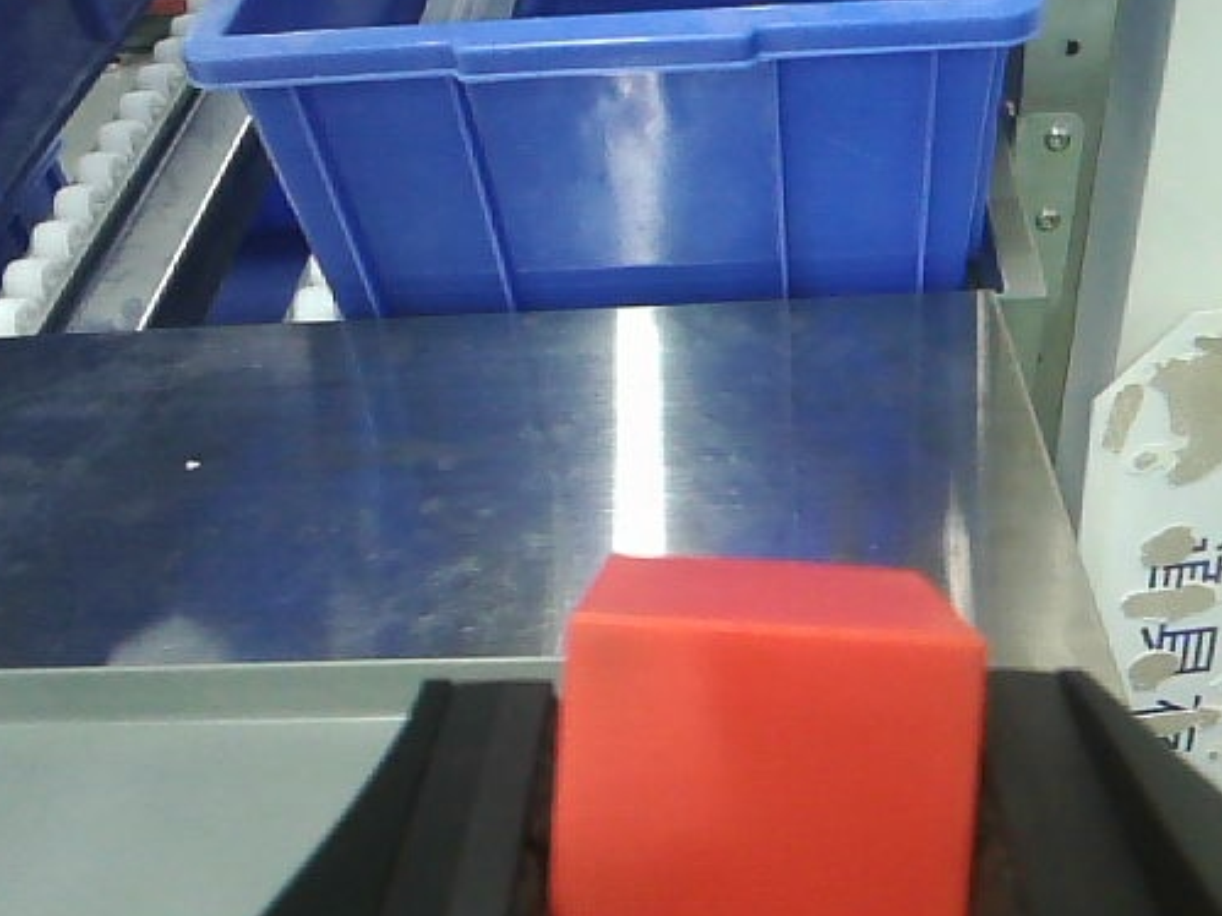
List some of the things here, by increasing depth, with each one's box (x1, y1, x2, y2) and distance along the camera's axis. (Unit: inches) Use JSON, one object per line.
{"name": "gray metal object", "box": [989, 110, 1048, 301], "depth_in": 24.2}
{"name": "gray metal object", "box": [51, 93, 272, 333], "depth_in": 25.6}
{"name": "gray metal object", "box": [34, 71, 198, 331], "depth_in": 29.8}

